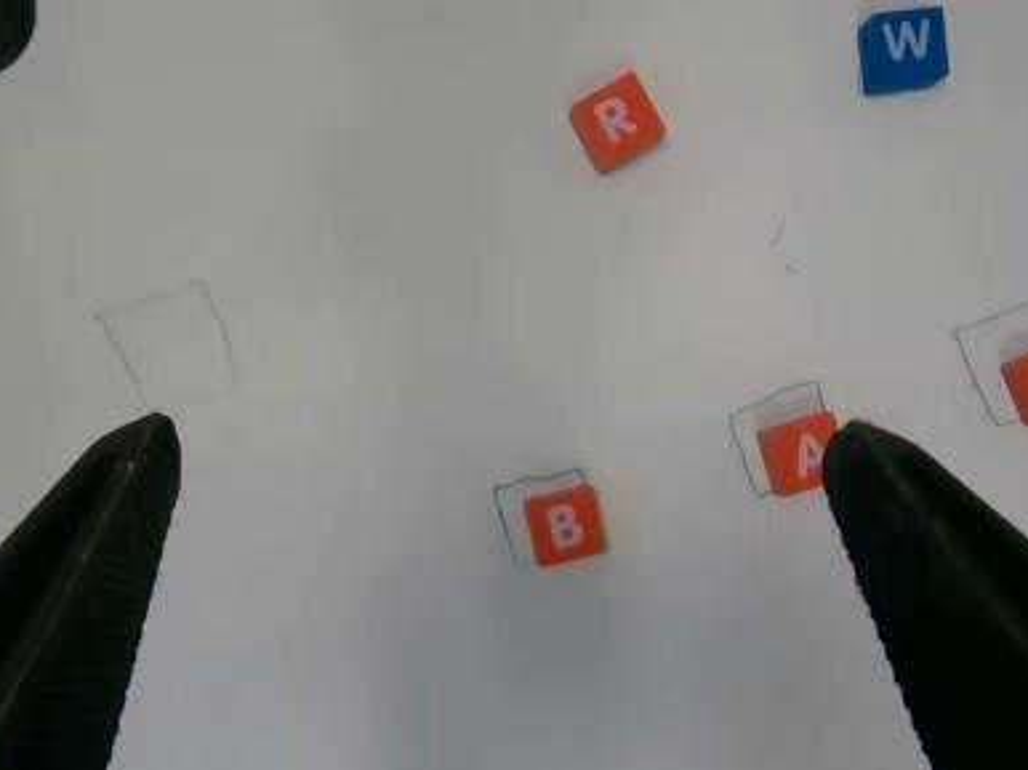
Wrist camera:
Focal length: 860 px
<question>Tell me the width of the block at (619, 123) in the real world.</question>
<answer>Approximately 32 mm.</answer>
